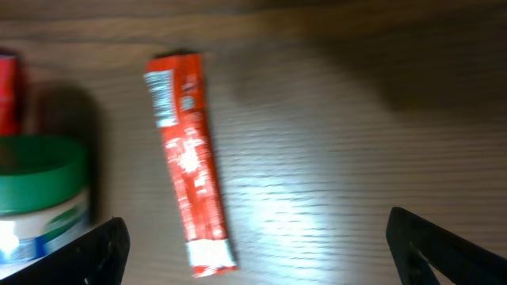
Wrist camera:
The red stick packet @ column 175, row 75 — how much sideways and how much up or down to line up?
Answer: 0.045 m left, then 0.044 m up
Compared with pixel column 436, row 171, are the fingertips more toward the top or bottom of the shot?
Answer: bottom
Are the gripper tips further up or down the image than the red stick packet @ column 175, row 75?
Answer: down
